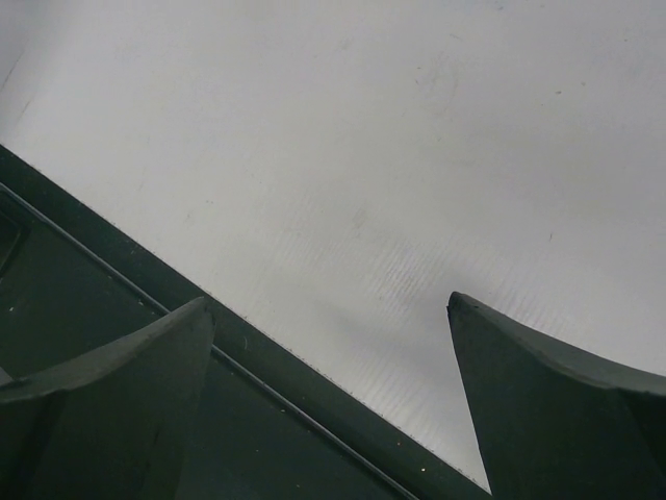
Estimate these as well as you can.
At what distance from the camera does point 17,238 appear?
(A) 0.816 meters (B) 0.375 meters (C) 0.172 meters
B
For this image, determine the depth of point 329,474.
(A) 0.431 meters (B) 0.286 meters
B
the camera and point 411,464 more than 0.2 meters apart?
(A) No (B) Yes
B
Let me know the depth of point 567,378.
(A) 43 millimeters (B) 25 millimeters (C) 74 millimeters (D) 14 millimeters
C
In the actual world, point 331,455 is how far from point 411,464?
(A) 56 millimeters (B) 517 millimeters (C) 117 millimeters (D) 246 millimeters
A
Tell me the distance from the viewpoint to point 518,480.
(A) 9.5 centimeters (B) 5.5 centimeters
A
